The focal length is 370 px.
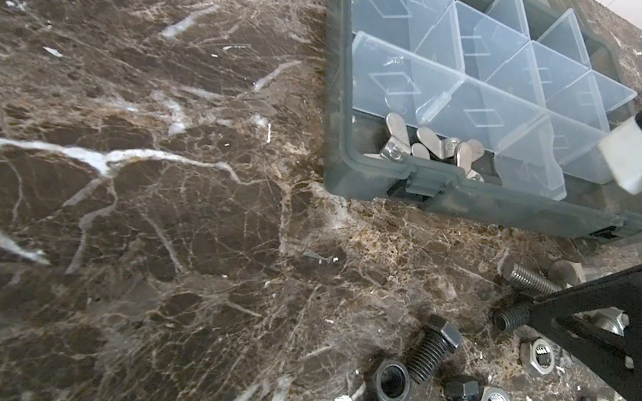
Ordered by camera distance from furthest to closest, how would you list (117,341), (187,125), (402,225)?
(402,225)
(187,125)
(117,341)

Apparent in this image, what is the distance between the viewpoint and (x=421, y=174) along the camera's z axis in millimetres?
194

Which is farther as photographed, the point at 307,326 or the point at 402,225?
the point at 402,225

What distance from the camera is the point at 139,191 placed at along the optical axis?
0.634ft

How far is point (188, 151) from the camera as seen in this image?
0.208m

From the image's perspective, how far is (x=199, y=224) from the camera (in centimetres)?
19.6

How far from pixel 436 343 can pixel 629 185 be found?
12.3 cm

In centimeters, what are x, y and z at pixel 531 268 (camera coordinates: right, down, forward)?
(16.1, 4.9, 25.7)

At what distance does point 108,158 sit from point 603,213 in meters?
0.301

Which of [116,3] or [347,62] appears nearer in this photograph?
[347,62]

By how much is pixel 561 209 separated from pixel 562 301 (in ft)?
0.204

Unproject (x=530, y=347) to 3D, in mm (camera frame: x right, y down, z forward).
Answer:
(138, 91, 219)

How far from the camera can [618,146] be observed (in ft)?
0.518

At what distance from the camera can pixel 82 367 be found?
0.161 m

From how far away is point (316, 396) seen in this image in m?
0.180

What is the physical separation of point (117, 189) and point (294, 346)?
108 mm

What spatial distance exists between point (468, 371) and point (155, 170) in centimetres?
20.2

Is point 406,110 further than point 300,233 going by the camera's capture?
Yes

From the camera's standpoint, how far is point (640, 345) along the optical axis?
5.79 inches

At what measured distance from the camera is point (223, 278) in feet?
0.620

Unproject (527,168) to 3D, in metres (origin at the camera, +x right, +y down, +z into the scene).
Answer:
(0.149, -0.021, 0.244)

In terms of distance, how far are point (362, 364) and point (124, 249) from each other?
0.124 meters

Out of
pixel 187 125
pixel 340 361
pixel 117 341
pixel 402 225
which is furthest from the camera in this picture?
pixel 402 225
